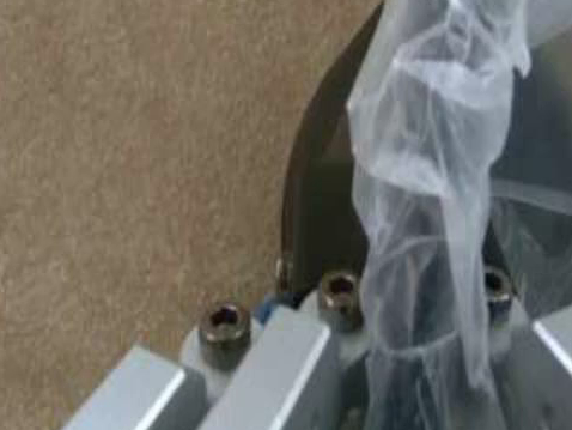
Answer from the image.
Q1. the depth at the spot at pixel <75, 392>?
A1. 0.385 metres.

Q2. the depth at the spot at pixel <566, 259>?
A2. 0.276 metres.

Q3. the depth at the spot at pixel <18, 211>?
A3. 0.398 metres.

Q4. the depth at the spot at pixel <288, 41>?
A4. 0.446 metres.

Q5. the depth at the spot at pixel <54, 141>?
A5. 0.409 metres.

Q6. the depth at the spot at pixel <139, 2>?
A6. 0.434 metres.

